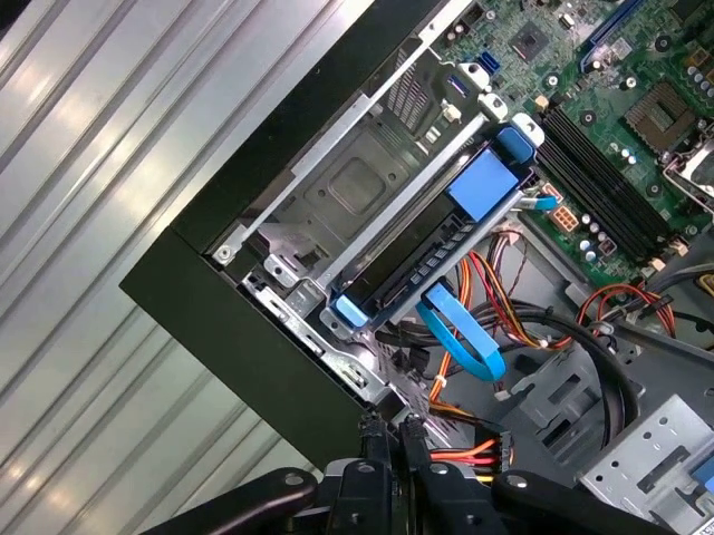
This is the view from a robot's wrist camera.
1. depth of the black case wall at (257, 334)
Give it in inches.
7.6
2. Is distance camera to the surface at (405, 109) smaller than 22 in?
Yes
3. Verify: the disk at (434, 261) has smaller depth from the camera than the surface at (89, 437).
Yes
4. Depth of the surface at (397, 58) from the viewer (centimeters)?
18.5
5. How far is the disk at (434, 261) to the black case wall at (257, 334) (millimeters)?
90
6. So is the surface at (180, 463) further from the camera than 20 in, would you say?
No
